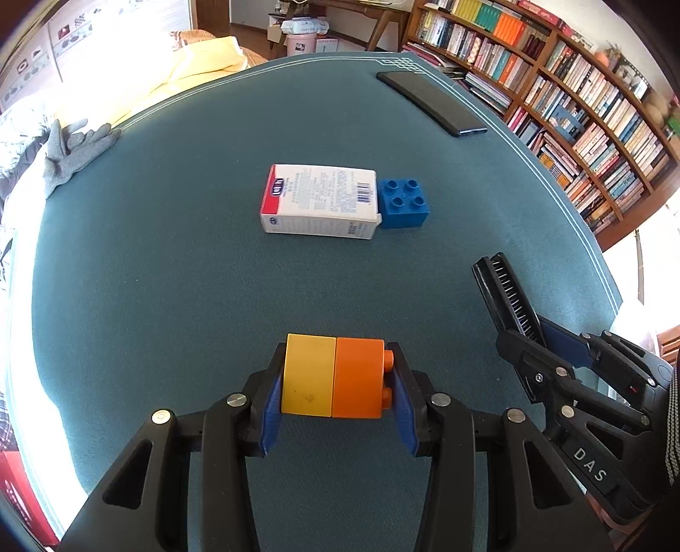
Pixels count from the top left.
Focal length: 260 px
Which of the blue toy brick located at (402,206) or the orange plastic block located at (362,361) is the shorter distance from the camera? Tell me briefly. Looks like the orange plastic block.
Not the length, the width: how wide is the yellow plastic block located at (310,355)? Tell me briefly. Something like 1.9 centimetres.
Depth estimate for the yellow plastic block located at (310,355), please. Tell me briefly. Around 9.7 centimetres.
